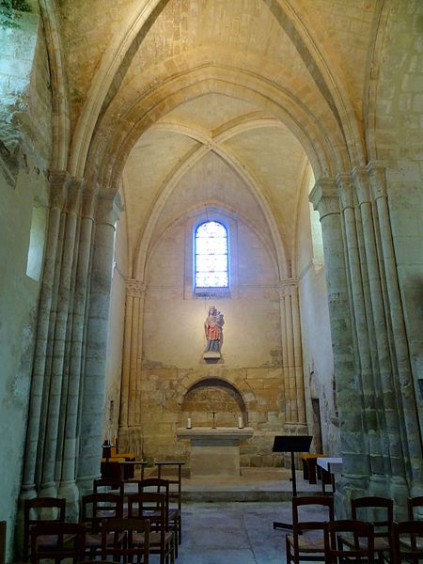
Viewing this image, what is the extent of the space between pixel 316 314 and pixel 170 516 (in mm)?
7302

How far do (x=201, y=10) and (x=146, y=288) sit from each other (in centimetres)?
876

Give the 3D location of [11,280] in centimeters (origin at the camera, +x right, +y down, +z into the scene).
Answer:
(-250, -2, 546)

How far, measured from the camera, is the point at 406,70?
284 inches

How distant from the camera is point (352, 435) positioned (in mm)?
6449

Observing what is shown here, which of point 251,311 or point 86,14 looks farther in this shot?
point 251,311

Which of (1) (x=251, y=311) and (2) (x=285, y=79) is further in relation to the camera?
(1) (x=251, y=311)

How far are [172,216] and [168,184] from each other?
1796 millimetres

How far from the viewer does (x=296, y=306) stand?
1400 centimetres

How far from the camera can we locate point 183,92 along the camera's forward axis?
8.66m

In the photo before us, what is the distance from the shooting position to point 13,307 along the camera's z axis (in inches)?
219

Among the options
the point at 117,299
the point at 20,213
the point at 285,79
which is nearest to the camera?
the point at 20,213

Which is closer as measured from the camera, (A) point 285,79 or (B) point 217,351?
(A) point 285,79

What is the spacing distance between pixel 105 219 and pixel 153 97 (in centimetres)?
268

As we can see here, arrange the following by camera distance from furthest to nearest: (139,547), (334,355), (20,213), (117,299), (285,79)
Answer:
(117,299)
(285,79)
(334,355)
(20,213)
(139,547)

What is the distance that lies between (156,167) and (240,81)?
4.81 meters

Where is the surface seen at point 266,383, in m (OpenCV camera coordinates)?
(1.75, 3.21, 13.84)

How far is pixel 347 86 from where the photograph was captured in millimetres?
7559

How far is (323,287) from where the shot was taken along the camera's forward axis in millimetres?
10953

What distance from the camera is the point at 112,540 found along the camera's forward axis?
4.39 m

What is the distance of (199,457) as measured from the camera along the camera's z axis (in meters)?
9.86

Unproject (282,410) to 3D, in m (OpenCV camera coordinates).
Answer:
(2.21, 4.00, 13.59)

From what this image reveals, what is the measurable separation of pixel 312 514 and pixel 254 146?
30.2ft
